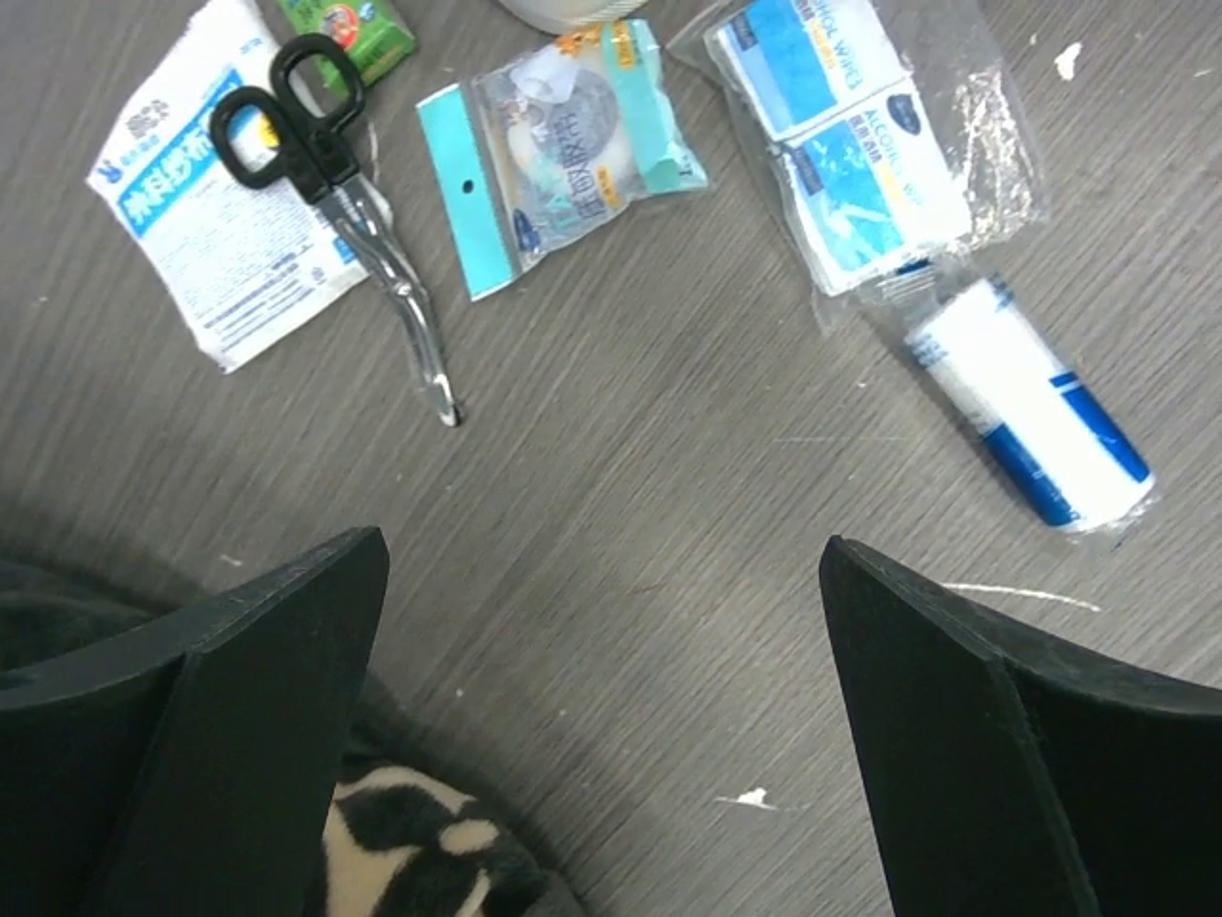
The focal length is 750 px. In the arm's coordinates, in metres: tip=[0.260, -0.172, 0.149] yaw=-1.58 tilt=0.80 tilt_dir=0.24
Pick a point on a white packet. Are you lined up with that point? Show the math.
White packet: at (252, 262)
Spot straight below the gripper: (690, 467)
Gap right in the picture: about -0.170 m
Gap up in the picture: about 0.076 m
Picture right, in the arm's axes = (cos(yaw), sin(yaw)) = (cos(-1.58), sin(-1.58)) = (-0.009, -1.000)
Picture up, in the arm's axes = (-sin(yaw), cos(yaw)) = (1.000, -0.009)
Move = gap right * picture right + gap up * picture up = -0.170 * (-0.009, -1.000) + 0.076 * (1.000, -0.009) = (0.078, 0.169) m
New position = tip + move = (0.260, -0.172) + (0.078, 0.169) = (0.338, -0.003) m
Distance to move = sqrt(0.078^2 + 0.169^2) = 0.186 m
Lined up (within 0.02 m)? 0.186 >= 0.02, so no
